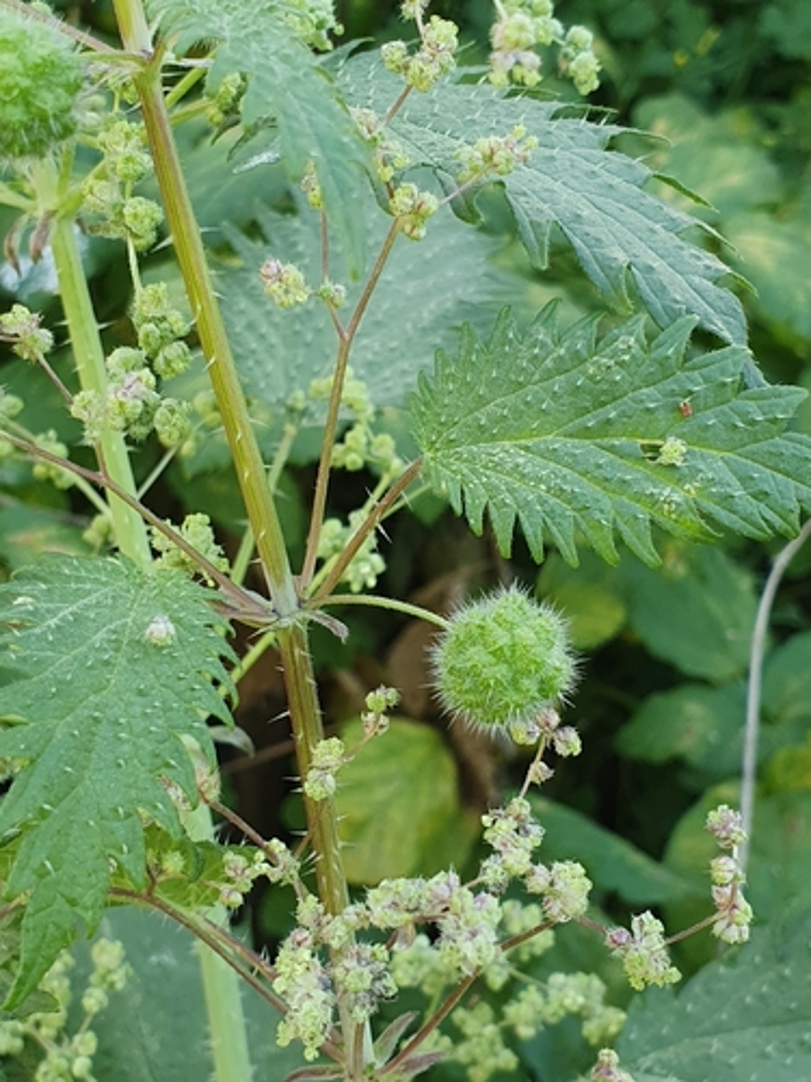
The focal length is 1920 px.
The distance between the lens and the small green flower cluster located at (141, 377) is 15 centimetres.
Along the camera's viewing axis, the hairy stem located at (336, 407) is 15 centimetres out.
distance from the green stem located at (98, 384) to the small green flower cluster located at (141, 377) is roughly 3 centimetres
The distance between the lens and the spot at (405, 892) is 14 centimetres.
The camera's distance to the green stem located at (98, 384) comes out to 17 centimetres.
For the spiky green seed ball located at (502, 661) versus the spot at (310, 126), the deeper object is the spiky green seed ball located at (502, 661).
